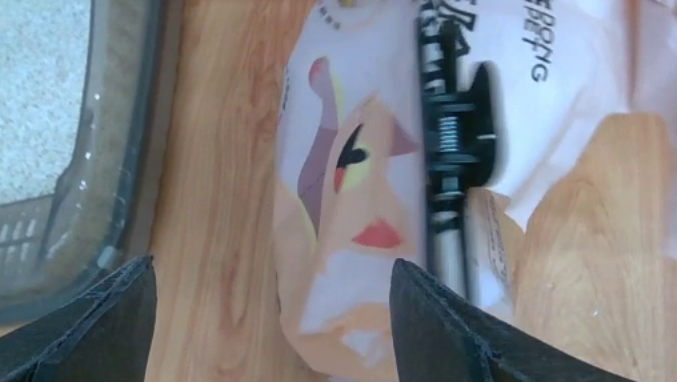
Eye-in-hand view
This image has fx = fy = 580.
> Tell me how far into the scene the surface at column 313, row 144 sits, measured from the camera. Use centimeters. Leave out the unit.
26.5
> I'd like to know the distance between the surface at column 563, row 183 and the surface at column 233, row 254. Use centimeters. Leave out the unit.
19.9
> depth of the surface at column 63, row 131
Use centimeters. Leave out the unit.
42.0
> How far is the surface at column 324, row 165 from me, looking through this camera? Use centimeters. Leave out the unit.
25.9
> In this picture, how far from the camera is the surface at column 563, row 183? Use centimeters. Leave out the unit.
33.6
